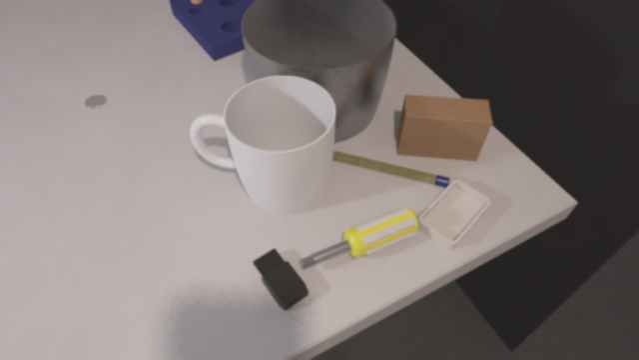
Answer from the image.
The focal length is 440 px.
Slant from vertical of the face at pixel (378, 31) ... 3°
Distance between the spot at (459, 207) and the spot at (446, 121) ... 3in
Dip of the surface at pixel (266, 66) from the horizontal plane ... 89°
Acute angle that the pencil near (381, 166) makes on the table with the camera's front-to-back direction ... 72°
